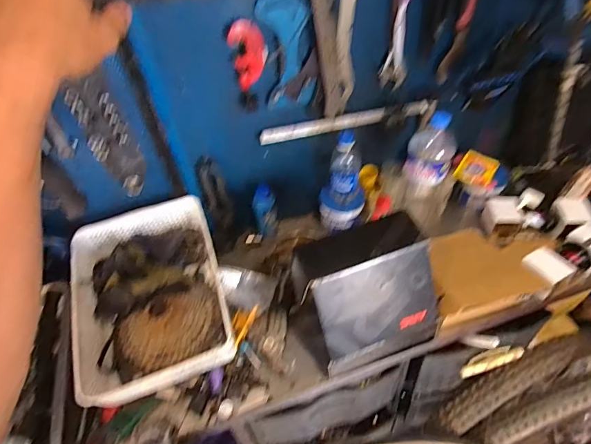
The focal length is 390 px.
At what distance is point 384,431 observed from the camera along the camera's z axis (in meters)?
0.929

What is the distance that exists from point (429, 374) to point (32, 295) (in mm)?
792

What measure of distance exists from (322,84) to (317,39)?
0.084 meters

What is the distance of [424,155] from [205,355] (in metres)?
0.530

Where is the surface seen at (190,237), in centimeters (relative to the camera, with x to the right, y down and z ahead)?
(-21.6, 3.3, 80.4)

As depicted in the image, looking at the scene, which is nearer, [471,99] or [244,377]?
[244,377]

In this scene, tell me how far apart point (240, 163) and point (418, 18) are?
439 millimetres

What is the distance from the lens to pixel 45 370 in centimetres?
65.5

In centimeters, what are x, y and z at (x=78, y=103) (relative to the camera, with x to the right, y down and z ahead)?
(-34.2, -18.7, 61.8)

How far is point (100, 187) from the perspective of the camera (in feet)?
2.427

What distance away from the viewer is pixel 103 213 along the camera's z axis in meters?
0.750

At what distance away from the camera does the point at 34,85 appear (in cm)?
26.8

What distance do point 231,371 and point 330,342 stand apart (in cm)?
21.2

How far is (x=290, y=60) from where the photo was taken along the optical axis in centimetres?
69.1

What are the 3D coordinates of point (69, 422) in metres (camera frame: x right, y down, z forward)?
(-0.369, 0.328, 0.635)

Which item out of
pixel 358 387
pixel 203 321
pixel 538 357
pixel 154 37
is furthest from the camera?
pixel 538 357

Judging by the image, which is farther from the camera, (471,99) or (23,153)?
(471,99)

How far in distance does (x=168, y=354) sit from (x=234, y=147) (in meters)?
0.402

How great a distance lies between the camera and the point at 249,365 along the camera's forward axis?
2.339 ft

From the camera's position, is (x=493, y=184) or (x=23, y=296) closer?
(x=23, y=296)

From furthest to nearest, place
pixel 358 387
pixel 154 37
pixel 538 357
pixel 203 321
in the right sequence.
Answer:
pixel 538 357
pixel 358 387
pixel 203 321
pixel 154 37

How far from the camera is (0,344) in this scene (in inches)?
9.52

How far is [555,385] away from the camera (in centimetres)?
82.0
